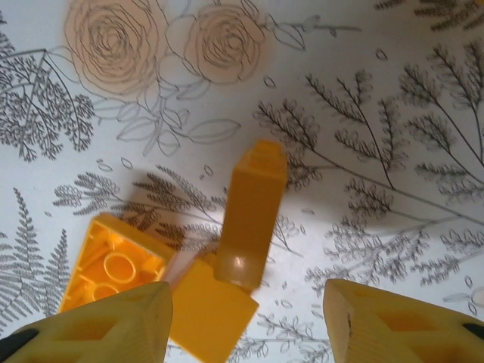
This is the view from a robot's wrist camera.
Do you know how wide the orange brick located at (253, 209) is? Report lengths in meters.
0.015 meters
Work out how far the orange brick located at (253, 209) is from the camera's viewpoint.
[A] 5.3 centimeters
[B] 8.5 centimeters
[B] 8.5 centimeters
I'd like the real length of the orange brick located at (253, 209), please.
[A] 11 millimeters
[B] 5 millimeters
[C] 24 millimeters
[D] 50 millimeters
[D] 50 millimeters
